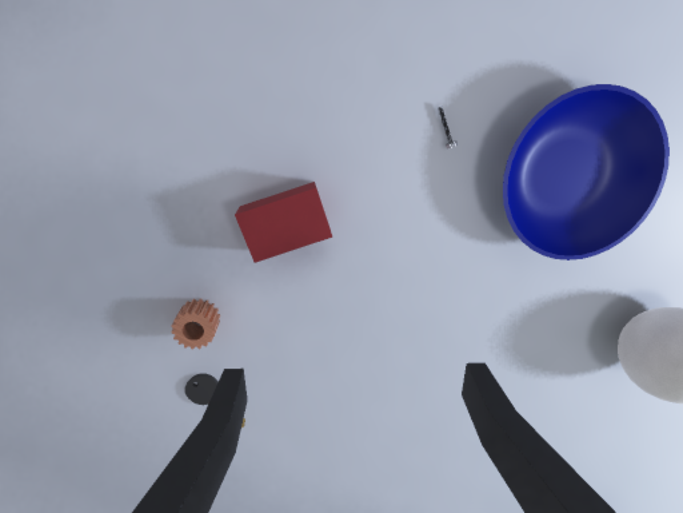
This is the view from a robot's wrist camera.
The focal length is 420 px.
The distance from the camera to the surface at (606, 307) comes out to 0.32 m.
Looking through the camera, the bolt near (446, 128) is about 0.26 m away.
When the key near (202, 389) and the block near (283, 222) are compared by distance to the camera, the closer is the block.
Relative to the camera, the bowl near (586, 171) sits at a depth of 0.27 m.
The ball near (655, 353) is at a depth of 0.28 m.
